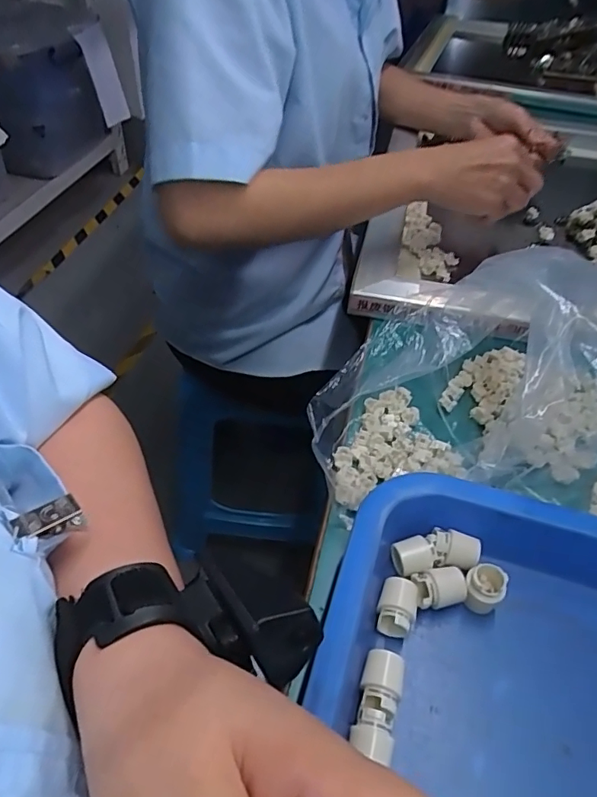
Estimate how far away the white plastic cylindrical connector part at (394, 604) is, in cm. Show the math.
Edge pixels: (402, 577), (392, 638)
Real size ≈ 3.4 cm
Size in the image = sqrt((402 - 392)^2 + (638 - 577)^2) = 62 px
Focal length ≈ 520 px
Depth = focal length * real size / size in the image = 520 * 3.4 / 62 = 28.5 cm
